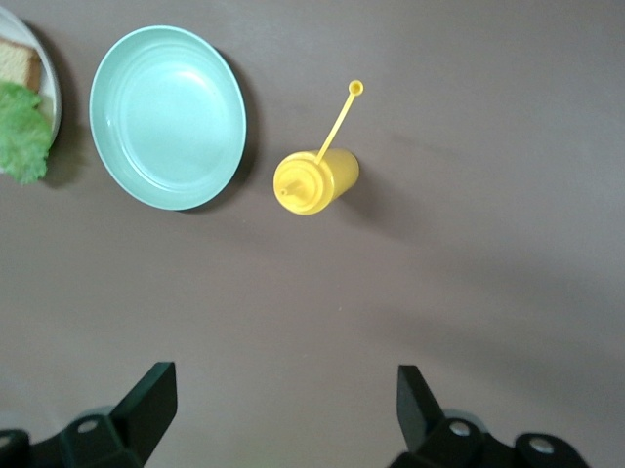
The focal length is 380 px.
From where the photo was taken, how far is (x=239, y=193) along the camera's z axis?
1.477 feet

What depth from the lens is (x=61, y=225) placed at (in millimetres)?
528

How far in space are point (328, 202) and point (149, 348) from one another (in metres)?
0.402

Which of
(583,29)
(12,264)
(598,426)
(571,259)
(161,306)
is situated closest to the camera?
(583,29)

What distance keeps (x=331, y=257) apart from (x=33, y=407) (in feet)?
1.941

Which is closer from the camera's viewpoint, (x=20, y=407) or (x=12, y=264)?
(x=12, y=264)

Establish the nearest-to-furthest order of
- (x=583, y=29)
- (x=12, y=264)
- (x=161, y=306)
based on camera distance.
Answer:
(x=583, y=29) → (x=161, y=306) → (x=12, y=264)

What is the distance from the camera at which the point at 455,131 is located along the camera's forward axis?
37.6 cm

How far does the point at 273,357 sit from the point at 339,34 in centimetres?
39.0

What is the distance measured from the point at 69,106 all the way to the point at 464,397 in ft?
1.993

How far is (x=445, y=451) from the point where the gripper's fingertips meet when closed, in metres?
0.082

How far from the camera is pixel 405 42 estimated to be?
36.9 centimetres

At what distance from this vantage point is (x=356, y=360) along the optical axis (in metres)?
0.467

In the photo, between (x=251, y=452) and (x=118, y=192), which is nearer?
(x=118, y=192)

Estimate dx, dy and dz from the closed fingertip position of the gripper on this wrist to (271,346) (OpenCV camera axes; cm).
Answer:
(-4.5, 8.5, 32.7)

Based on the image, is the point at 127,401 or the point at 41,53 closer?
the point at 127,401

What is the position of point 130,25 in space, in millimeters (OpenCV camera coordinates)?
(-214, -243, 433)

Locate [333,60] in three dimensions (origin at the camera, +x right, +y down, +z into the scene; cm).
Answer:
(1.9, -18.1, 38.9)

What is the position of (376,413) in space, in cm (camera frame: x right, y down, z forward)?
(7.8, 22.7, 47.9)

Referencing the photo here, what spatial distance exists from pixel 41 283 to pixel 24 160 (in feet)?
0.640

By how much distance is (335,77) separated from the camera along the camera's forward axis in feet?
1.286

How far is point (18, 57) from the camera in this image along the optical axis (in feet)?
1.477

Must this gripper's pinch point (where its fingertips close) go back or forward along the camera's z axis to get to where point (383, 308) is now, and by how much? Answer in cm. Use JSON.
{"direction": "forward", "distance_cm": 27.8}

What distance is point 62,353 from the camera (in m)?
0.587

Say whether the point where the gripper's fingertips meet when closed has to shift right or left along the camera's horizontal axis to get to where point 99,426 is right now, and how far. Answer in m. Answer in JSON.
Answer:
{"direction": "left", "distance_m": 0.050}

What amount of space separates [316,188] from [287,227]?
174mm

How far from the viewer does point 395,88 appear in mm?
381
